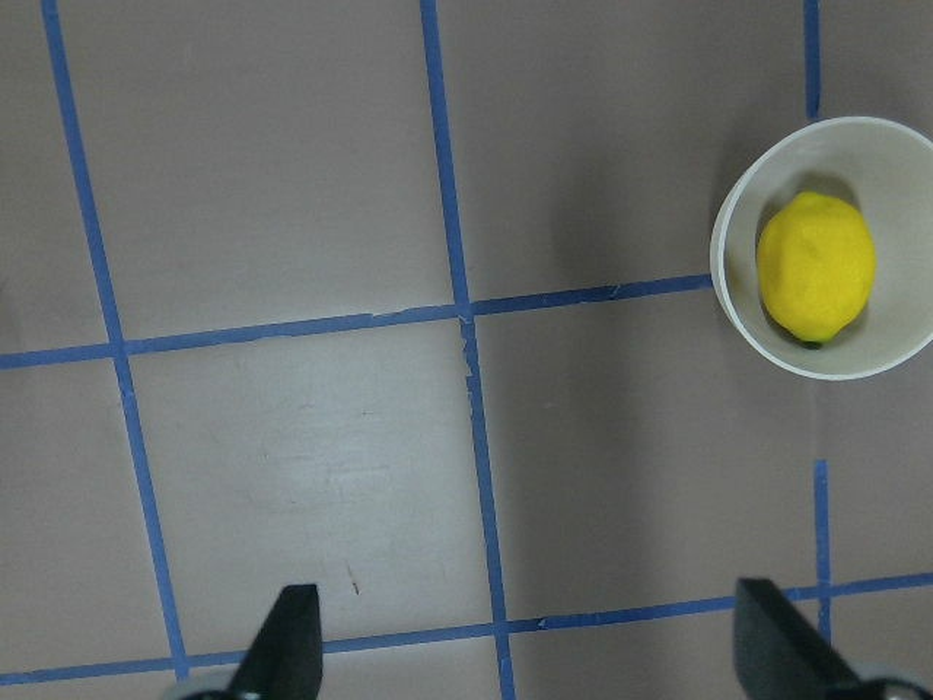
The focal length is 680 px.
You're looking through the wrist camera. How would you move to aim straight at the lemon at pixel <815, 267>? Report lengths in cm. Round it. 19 right, 8 up
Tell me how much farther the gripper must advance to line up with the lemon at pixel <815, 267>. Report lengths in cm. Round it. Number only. 25
